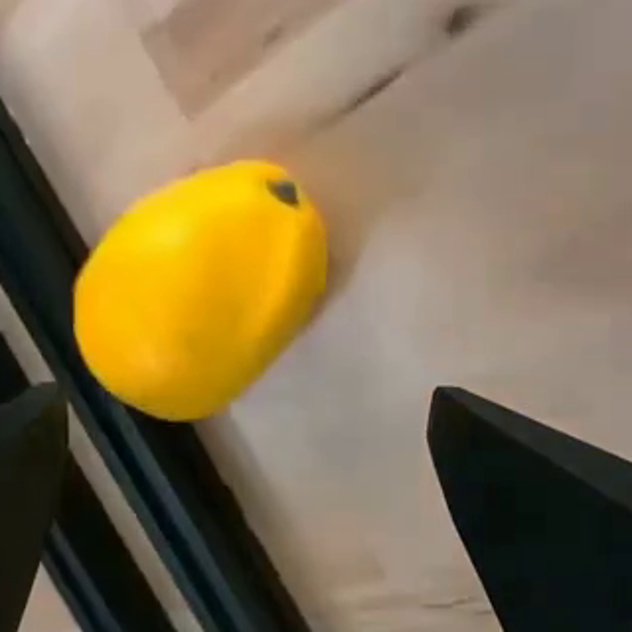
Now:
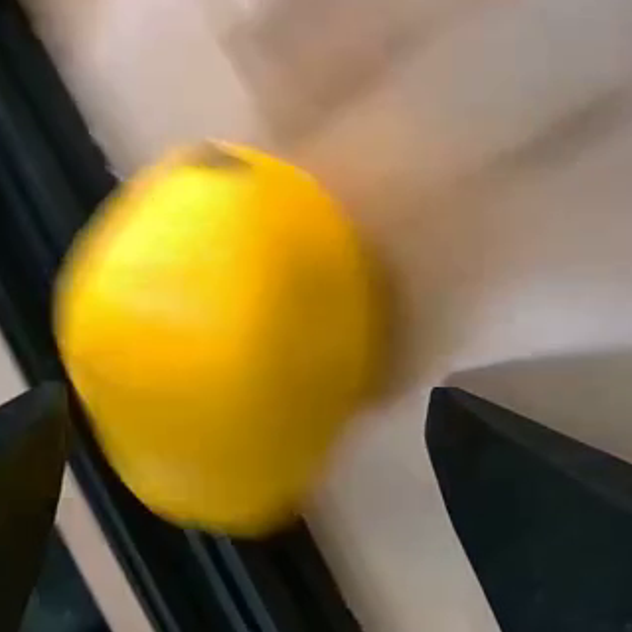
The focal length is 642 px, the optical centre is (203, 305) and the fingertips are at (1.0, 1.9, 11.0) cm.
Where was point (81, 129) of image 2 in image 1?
[0, 105]
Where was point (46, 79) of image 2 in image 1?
out of view
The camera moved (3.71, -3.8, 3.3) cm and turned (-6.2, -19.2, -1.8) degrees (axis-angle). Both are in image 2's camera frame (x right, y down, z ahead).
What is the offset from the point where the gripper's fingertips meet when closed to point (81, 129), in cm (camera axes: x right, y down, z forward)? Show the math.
Same point in image 1: (0, 105)
Lens distortion: small
Without the rotation = (0, 105) rotated by (6.2, 19.2, 1.8) degrees = (226, 34)
Shift in x = 226 - 81 = 145 px
Pixels from centre = 226 - 203 = 23 px
Depth = (focal length * move right - pixels from centre * move ahead) / shift = (642 * 3.71 - 23 * 3.3) / 145 = (2381.82 - 75.9) / 145 = 2305.92 / 145 = 15.9 cm
Right of the camera = (x - centre x) * depth / focal length = (81 - 203) * 15.9 / 642 = -3.0 cm
Down from the camera = (y - centre y) * depth / focal length = (129 - 305) * 15.9 / 642 = -4.4 cm
Offset = (right, down, depth) - fingertips = (-3.0, -4.4, 15.9) - (1.0, 1.9, 11.0) = (-4.0, -6.3, 4.9) cm
If I closed now, would that point be between the fingertips? no
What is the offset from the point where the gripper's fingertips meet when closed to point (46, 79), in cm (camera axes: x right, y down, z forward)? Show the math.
Same point in image 1: out of view, so can't triangulate
Depth by eye ~ 15.3 cm
Right of the camera = (x - centre x) * depth / focal length = (46 - 203) * 15.3 / 642 = -3.7 cm
Down from the camera = (y - centre y) * depth / focal length = (79 - 305) * 15.3 / 642 = -5.4 cm
Offset = (right, down, depth) - fingertips = (-3.7, -5.4, 15.3) - (1.0, 1.9, 11.0) = (-4.7, -7.3, 4.3) cm
If I closed now, would that point be between the fingertips? no
